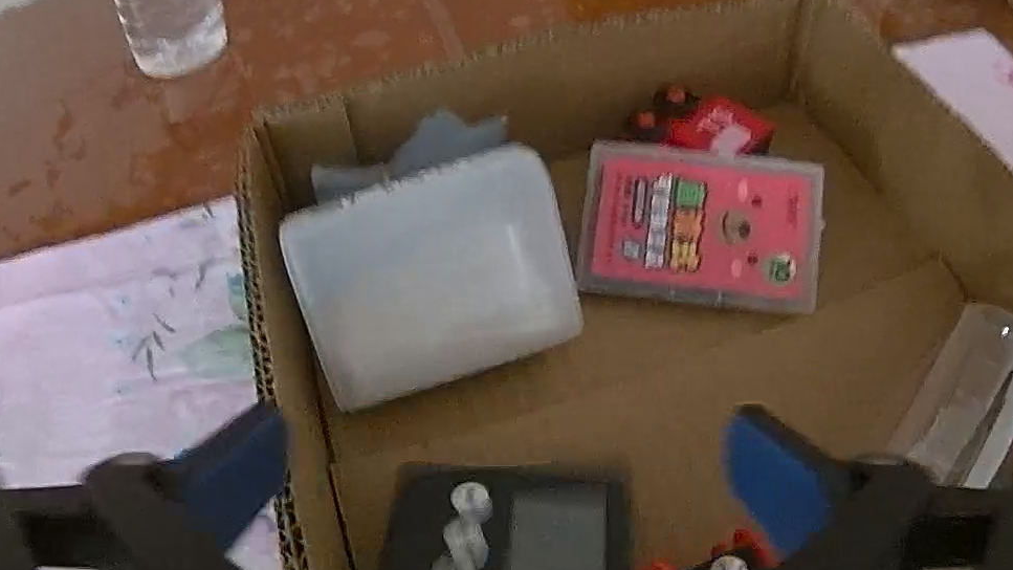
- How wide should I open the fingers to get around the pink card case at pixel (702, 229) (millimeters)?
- About 54 mm, judging by the image.
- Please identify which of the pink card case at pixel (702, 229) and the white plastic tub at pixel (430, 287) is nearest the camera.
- That would be the white plastic tub.
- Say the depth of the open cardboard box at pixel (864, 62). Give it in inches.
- It's roughly 11.5 in from the lens.
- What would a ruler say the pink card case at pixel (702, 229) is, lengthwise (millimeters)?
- close to 87 mm
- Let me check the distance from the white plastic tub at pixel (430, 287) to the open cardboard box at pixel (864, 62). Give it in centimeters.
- About 20.0 cm, straight-line.
